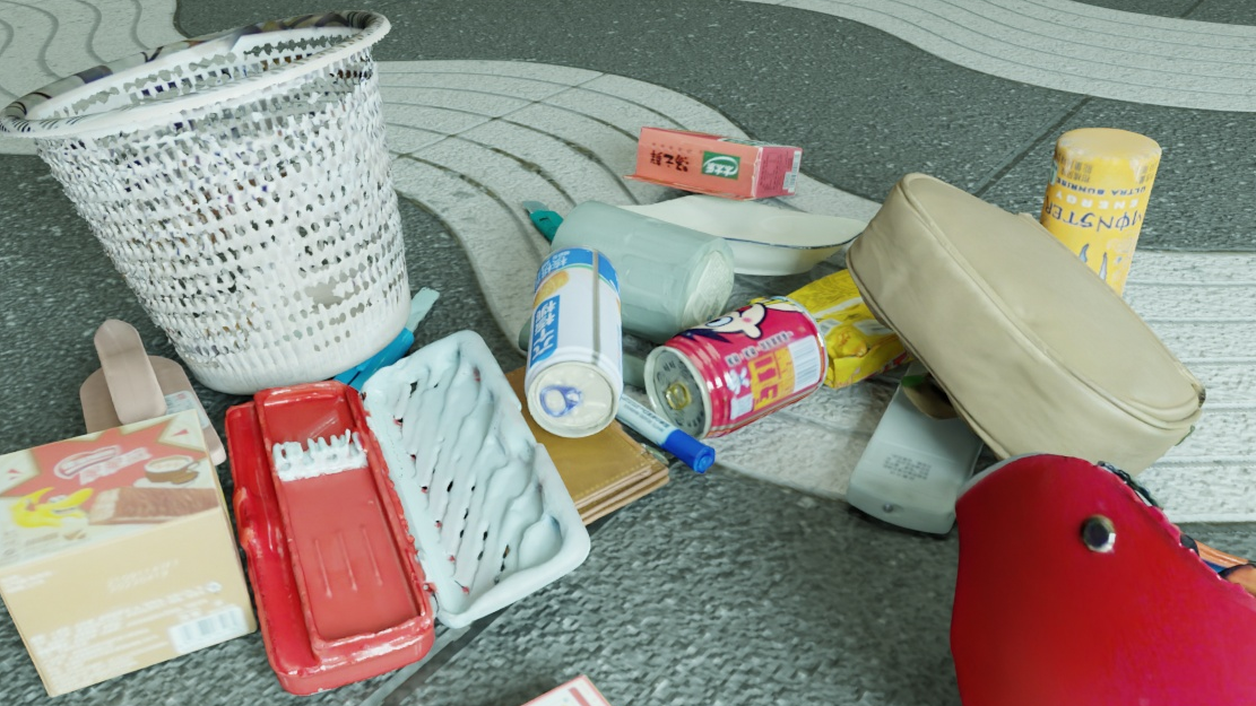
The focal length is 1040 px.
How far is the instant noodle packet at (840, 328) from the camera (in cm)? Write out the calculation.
Edge pixels: (825, 276), (868, 377)
True size ≈ 7.3 cm
Size in pixels = √((868 − 825)² + (377 − 276)²) = 110 px
Distance = focal length × true size ÷ size in pixels = 1040 × 7.3 ÷ 110 = 69.0 cm
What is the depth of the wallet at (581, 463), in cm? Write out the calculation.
Edge pixels: (518, 368), (605, 516)
True size ≈ 9.8 cm
Size in pixels = √((605 − 518)² + (516 − 368)²) = 172 px
Distance = focal length × true size ÷ size in pixels = 1040 × 9.8 ÷ 172 = 59.3 cm
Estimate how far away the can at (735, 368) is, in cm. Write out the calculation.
Edge pixels: (651, 405), (820, 334)
True size ≈ 11.0 cm
Size in pixels = √((820 − 651)² + (405 − 334)²) = 183 px
Distance = focal length × true size ÷ size in pixels = 1040 × 11.0 ÷ 183 = 62.5 cm
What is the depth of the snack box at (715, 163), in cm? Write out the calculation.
Edge pixels: (637, 154), (796, 177)
True size ≈ 13.8 cm
Size in pixels = √((796 − 637)² + (177 − 154)²) = 161 px
Distance = focal length × true size ÷ size in pixels = 1040 × 13.8 ÷ 161 = 89.1 cm
